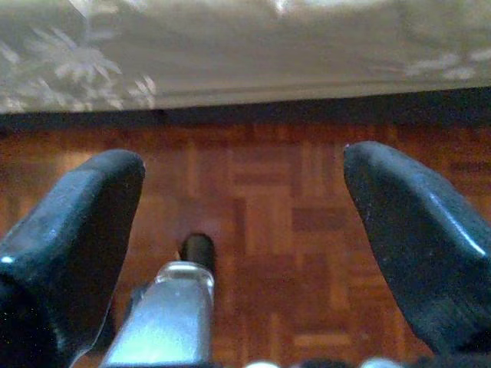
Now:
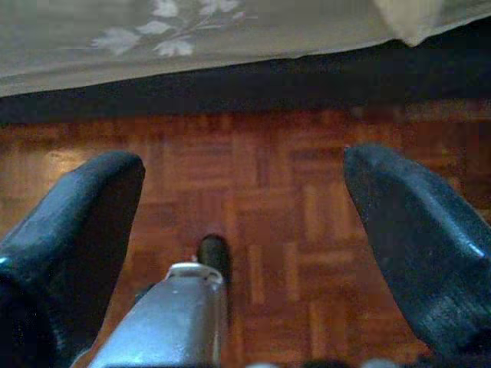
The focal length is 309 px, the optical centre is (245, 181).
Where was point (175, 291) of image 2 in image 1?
moved
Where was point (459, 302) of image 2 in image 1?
on the gripper
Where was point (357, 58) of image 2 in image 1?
out of view
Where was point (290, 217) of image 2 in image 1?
hidden
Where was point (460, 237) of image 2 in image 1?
on the gripper
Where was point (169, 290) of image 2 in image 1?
moved
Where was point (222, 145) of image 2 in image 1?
hidden
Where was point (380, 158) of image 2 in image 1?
on the gripper
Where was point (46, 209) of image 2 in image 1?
on the gripper
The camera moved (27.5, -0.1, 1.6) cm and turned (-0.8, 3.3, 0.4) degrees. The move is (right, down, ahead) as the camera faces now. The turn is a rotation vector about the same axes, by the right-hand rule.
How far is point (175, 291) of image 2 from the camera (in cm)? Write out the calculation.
Match in image 1: it moved, so can't triangulate
Depth ≈ 23.6 cm
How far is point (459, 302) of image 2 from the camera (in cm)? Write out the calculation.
Match in image 1: it moves with the camera, so can't triangulate
Depth ≈ 5.8 cm
